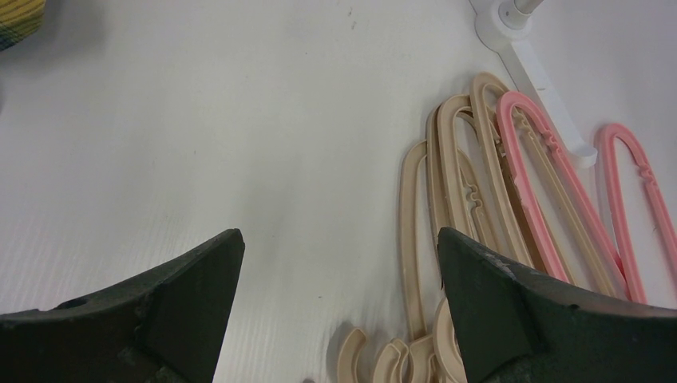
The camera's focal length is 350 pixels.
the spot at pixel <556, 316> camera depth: 6.7 centimeters.
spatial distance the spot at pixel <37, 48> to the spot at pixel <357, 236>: 29.2 centimeters.
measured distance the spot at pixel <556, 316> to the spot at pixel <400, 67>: 32.9 centimeters.
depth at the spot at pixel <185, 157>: 27.7 centimeters.
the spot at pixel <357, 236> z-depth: 30.2 centimeters.
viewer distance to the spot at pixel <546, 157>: 37.1 centimeters.
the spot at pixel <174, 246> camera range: 26.0 centimeters.
